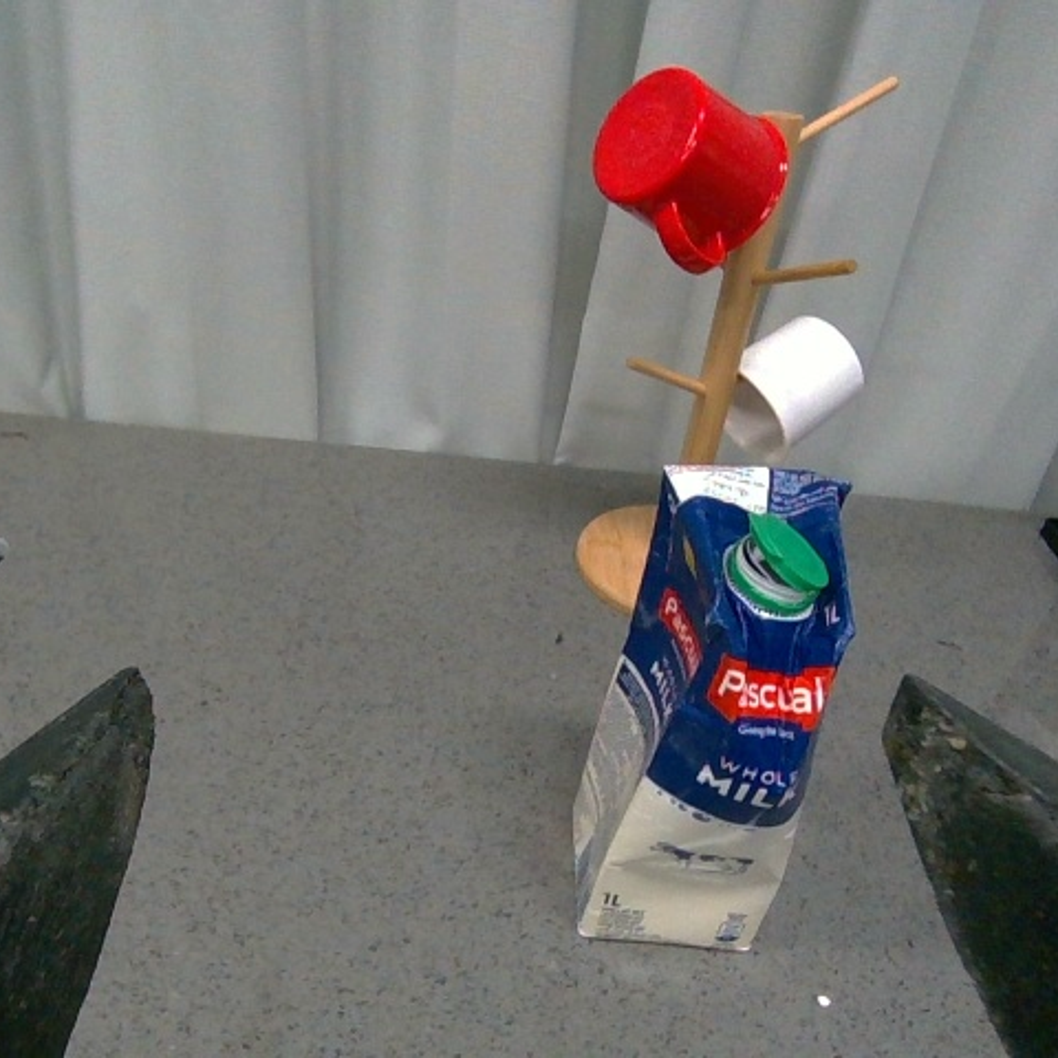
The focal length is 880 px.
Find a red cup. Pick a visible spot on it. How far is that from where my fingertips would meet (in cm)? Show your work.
Where the fingertips would meet: pixel (521, 701), depth ≈ 10.2 cm
Red cup: pixel (699, 166), depth ≈ 39.8 cm
Ahead = object depth - fingertip depth = 39.8 - 10.2 = 29.6 cm
Right of the fingertips ≈ 11.2 cm
Down from the fingertips ≈ -18.9 cm
Straight-line distance = √(ahead² + right² + down²) = √(29.6² + 11.2² + (-18.9)²) = 36.9 cm
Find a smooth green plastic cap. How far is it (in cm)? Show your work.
Location: (796, 563)
Opposite edges: (754, 514), (818, 589)
Size in pixels = √((818 - 754)² + (589 - 514)²) = 99 px
True size ≈ 3.2 cm
Distance = focal length × true size / size in pixels = 880 × 3.2 / 99 = 28.4 cm
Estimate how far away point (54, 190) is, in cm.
65.1
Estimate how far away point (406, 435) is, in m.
0.727
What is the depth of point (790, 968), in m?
0.371
